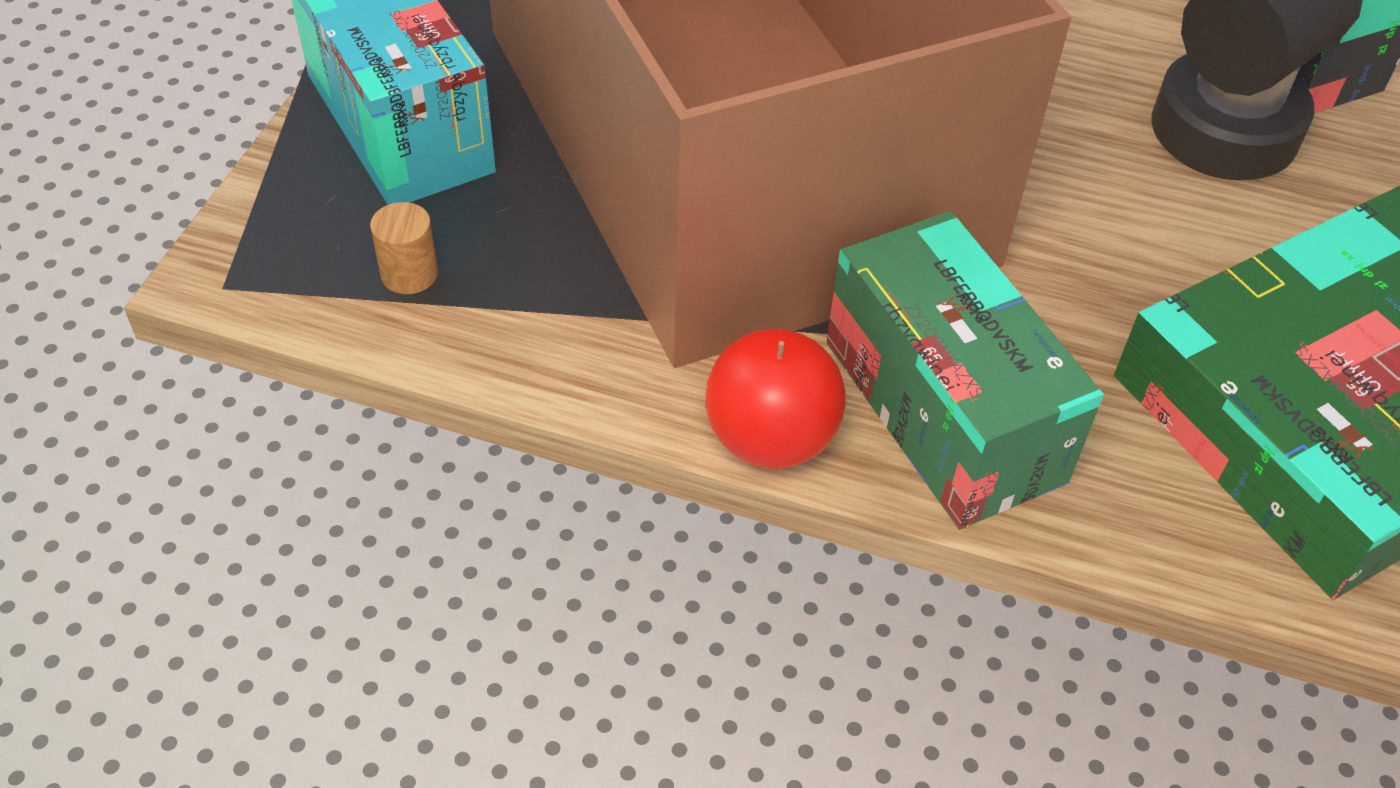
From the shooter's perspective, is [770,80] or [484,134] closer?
[484,134]

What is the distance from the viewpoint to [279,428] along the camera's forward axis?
176.7cm

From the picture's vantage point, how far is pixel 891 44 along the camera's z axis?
2.841 ft

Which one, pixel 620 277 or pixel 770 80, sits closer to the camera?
pixel 620 277

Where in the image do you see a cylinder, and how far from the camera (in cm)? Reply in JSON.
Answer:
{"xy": [404, 247], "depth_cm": 77.7}

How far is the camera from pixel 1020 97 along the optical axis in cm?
72.7

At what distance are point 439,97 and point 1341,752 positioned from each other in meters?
1.222

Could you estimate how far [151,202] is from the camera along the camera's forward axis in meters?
1.995

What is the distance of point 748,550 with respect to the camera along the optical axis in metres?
1.680

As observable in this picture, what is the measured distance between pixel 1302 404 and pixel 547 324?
0.382 meters

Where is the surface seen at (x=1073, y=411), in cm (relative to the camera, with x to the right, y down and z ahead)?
(17.1, 0.8, 68.1)

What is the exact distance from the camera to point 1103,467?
74.6cm

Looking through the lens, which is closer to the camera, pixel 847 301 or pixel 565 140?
pixel 847 301

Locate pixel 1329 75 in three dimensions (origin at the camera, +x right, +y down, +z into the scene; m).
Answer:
(0.380, -0.192, 0.895)

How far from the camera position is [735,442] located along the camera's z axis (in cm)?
70.9

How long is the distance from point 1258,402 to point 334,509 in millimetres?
1210

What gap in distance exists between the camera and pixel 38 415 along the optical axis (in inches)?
69.62

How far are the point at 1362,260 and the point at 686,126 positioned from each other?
0.373 meters
